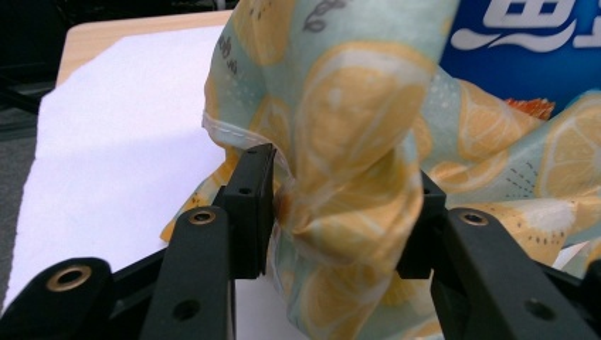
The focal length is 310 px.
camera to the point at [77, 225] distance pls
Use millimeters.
It's 191 millimeters away.
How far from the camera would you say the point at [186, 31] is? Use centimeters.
Its depth is about 37.4 centimeters.
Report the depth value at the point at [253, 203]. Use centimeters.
7.7 centimeters or so.
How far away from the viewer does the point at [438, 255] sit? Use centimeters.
Somewhere near 7.7 centimeters.
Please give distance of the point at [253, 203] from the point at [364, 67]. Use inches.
roughly 1.6 inches
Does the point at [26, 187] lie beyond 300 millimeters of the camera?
No
